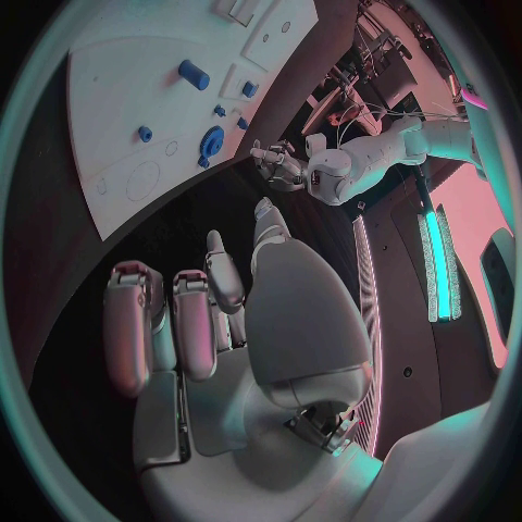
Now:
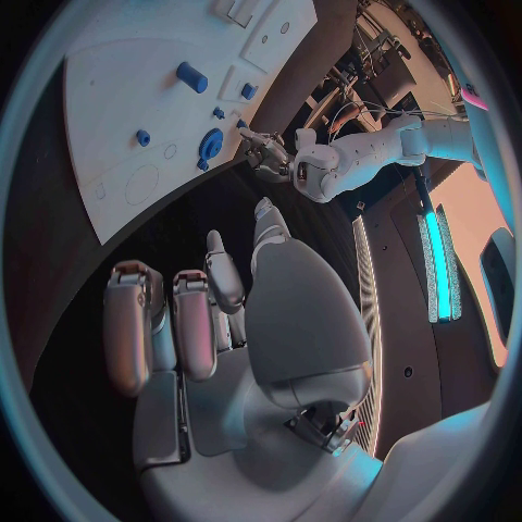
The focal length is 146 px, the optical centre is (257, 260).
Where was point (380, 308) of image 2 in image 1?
[380, 308]
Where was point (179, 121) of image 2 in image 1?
[181, 118]
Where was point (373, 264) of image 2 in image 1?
[373, 264]
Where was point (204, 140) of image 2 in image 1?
[206, 138]
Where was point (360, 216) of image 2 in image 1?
[360, 216]
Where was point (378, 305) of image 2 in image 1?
[378, 305]
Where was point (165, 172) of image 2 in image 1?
[166, 169]
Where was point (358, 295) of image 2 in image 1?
[358, 295]
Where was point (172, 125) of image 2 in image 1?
[174, 122]
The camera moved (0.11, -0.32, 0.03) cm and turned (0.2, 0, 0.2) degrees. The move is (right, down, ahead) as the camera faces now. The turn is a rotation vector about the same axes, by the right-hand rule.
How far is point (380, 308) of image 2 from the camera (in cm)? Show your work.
In image 1: (380, 308)
Lens distortion: too large to triangulate
Depth by eye ≈ 114.1 cm
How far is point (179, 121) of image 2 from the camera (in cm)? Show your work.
In image 1: (181, 118)
Lens distortion: too large to triangulate
Depth by eye ≈ 15.6 cm
